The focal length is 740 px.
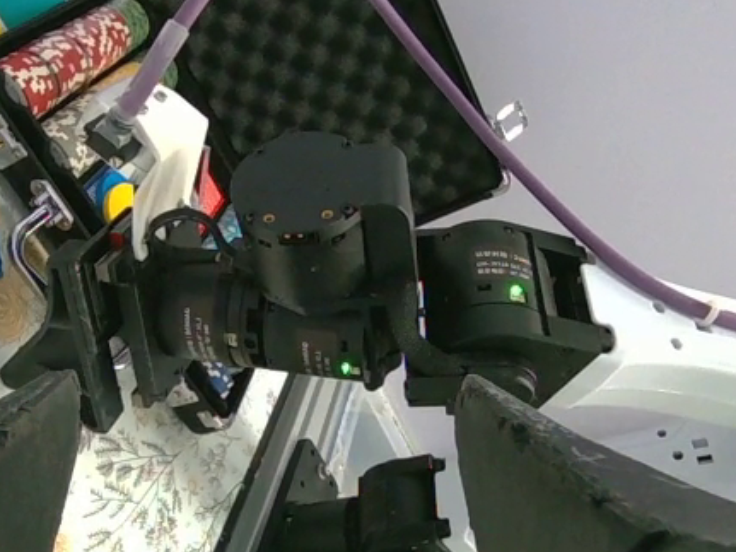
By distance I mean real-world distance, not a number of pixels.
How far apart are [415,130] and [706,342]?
1.116ft

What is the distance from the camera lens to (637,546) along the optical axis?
76 mm

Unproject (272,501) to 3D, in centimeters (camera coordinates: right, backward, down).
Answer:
(-7.9, -58.8, 18.4)

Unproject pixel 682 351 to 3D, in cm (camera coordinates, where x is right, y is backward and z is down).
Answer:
(13.9, -34.7, 3.4)

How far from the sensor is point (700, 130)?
70.3 centimetres

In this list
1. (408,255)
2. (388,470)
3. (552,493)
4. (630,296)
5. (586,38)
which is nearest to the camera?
(552,493)

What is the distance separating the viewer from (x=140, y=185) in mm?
323

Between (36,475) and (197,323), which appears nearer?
(36,475)

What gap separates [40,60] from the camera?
0.428m

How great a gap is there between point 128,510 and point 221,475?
10.9cm

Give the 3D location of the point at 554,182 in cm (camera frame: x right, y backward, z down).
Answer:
(17.8, -74.7, -9.1)

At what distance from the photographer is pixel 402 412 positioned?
916mm

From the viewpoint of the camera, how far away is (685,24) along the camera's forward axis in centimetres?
66.2

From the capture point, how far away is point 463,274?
13.22 inches

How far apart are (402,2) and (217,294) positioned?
33.4 cm

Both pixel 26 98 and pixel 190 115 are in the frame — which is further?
pixel 26 98

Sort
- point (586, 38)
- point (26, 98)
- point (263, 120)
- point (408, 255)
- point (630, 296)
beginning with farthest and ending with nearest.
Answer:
point (586, 38), point (263, 120), point (26, 98), point (630, 296), point (408, 255)

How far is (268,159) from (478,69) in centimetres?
45.8

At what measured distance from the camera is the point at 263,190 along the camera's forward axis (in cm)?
28.0

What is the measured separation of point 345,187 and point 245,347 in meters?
0.103

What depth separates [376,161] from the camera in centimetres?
28.6

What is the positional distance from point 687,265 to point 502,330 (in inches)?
20.65

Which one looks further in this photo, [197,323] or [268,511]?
[268,511]
